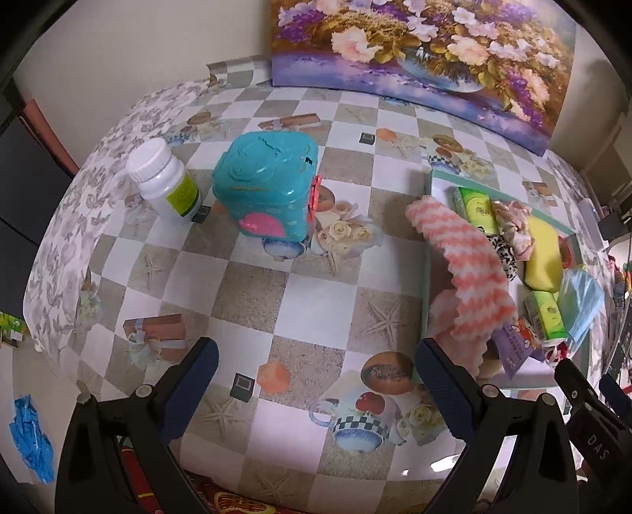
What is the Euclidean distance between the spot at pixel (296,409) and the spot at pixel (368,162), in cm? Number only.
29.1
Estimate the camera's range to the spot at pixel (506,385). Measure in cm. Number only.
17.9
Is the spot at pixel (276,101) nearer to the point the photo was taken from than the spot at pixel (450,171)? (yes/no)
No
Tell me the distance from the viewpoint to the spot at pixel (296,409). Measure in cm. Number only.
19.0
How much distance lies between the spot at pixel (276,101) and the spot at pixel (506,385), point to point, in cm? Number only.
53.3
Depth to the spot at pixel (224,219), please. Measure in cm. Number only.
26.1
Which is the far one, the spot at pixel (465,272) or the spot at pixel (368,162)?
spot at pixel (368,162)
